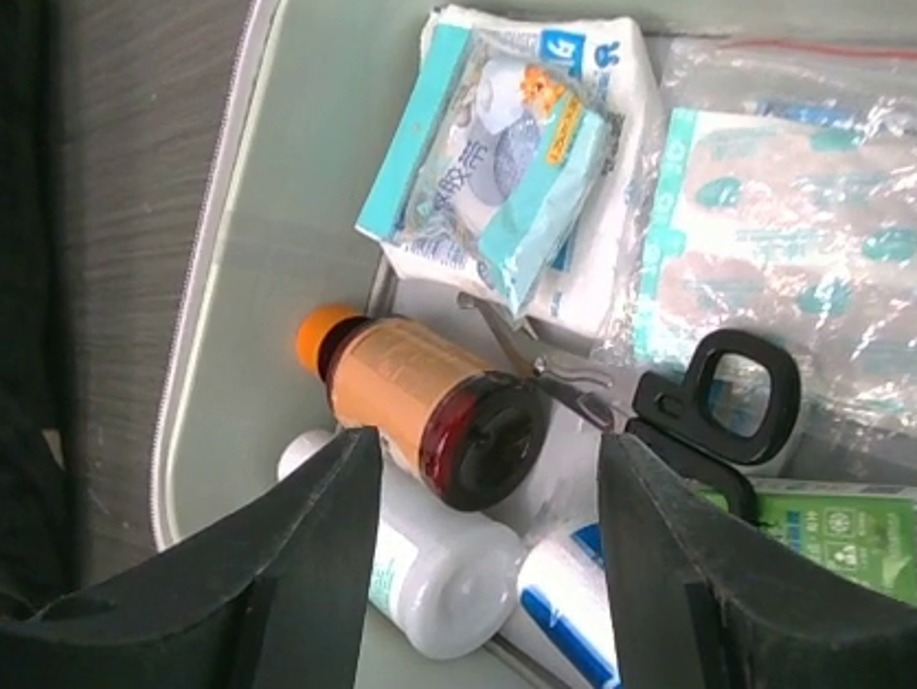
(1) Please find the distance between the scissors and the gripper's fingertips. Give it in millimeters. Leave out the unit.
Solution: 95
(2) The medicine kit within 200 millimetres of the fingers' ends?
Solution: yes
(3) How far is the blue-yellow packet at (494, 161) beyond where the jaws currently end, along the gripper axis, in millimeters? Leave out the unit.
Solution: 126
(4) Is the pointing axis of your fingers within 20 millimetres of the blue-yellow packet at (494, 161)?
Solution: no
